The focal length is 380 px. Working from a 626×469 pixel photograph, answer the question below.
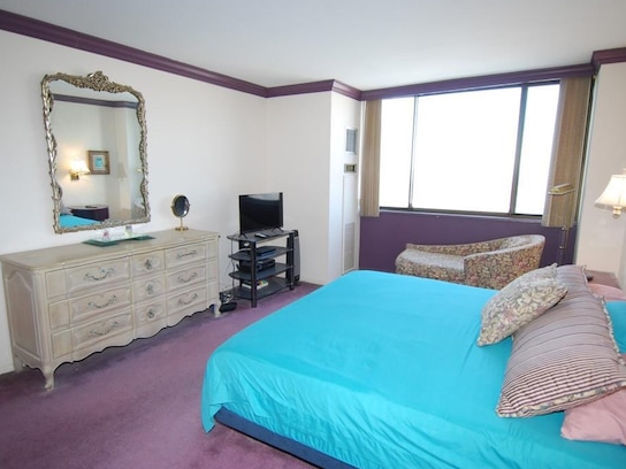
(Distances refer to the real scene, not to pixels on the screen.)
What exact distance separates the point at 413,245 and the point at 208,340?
9.59 feet

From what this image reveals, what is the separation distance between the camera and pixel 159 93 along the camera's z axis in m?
3.77

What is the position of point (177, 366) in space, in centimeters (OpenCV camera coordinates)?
(-108, 105, 298)

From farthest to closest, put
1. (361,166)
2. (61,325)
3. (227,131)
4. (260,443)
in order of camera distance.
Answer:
1. (361,166)
2. (227,131)
3. (61,325)
4. (260,443)

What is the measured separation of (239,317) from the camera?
3.98 m

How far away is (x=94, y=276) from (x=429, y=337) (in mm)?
2385

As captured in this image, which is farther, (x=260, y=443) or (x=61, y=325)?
(x=61, y=325)

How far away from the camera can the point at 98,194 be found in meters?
3.29

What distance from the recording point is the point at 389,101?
533 centimetres

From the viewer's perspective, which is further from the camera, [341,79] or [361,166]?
[361,166]

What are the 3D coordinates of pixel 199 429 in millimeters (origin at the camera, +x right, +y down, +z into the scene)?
(-690, 1185, 2273)

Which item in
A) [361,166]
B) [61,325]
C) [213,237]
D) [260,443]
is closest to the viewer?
[260,443]

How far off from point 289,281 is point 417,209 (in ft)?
6.70

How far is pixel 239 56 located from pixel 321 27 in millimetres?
1099

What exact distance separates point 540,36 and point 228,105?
321 cm

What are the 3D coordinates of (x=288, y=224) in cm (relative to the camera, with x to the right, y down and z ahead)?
(-35, -13, 527)

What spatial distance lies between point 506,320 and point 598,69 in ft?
10.8

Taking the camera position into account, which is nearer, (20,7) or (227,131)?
(20,7)

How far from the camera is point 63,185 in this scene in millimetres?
3017

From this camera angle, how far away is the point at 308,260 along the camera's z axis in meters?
5.18

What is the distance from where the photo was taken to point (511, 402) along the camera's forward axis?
143 cm

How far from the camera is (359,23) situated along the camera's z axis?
2.87 meters

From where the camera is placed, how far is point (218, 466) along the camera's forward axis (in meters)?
1.99
